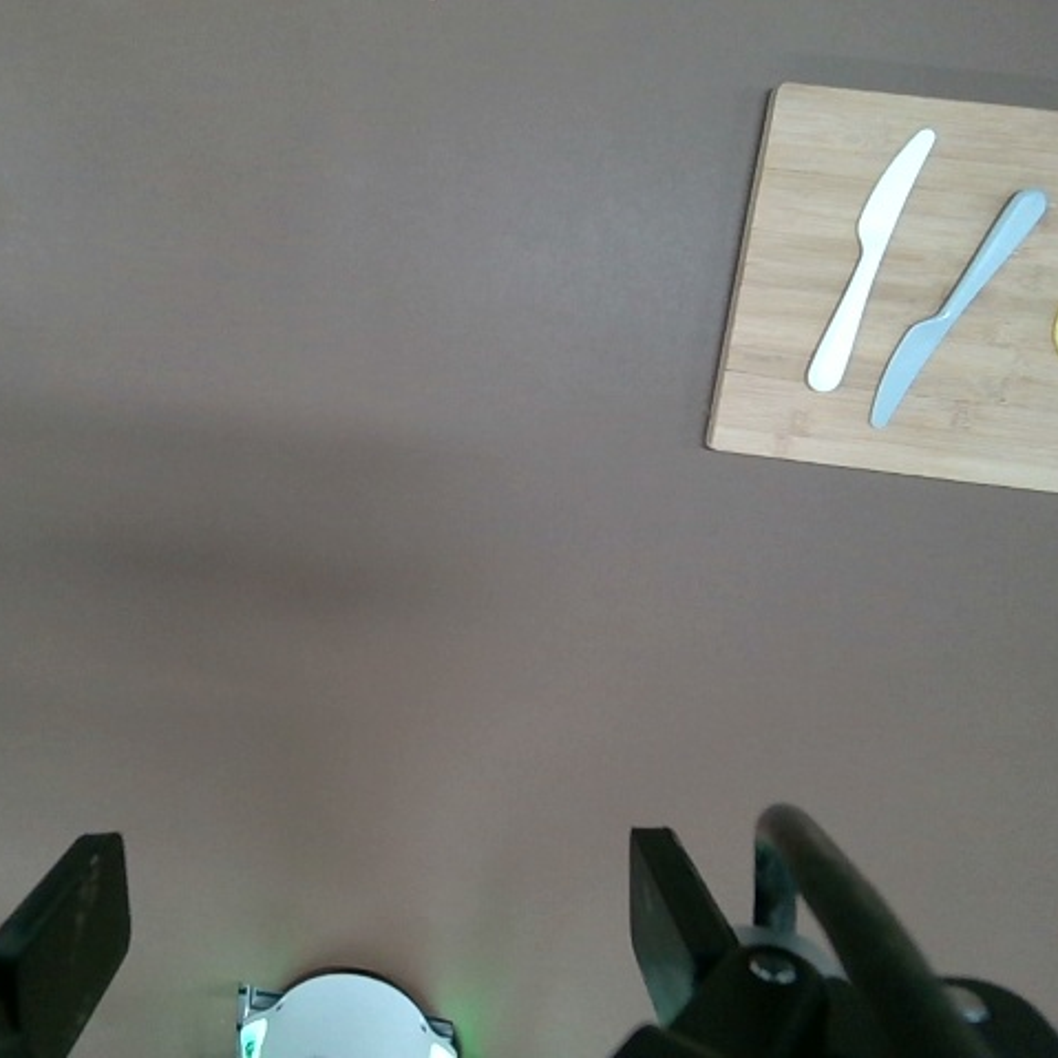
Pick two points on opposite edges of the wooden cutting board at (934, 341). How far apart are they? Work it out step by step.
True size ≈ 23.9 cm
Opposite edges: (920, 472), (960, 103)
Size in the image = √((960 − 920)² + (472 − 103)²) = 371 px
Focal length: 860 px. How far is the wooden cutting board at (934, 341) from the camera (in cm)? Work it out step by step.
Distance from the camera = focal length × true size / size in the image = 860 × 23.9 / 371 = 55.4 cm
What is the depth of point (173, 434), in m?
0.62
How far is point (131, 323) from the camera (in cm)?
60.9
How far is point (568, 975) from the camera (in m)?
0.71
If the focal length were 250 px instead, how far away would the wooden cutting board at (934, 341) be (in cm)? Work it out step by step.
Distance from the camera = focal length × true size / size in the image = 250 × 23.9 / 371 = 16.1 cm
